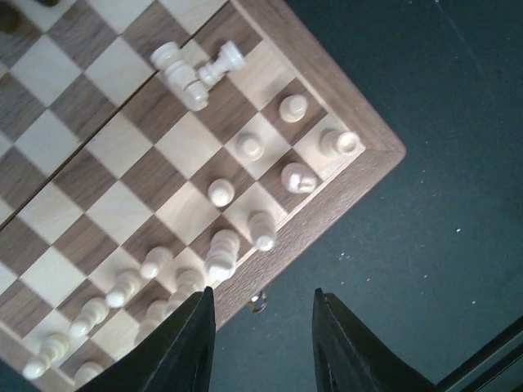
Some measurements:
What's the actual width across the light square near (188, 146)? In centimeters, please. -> approximately 3.0 cm
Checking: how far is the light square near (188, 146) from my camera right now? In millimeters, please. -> approximately 196 mm
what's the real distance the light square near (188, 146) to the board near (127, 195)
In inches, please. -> approximately 1.9 in
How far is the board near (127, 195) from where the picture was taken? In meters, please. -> approximately 0.199 m
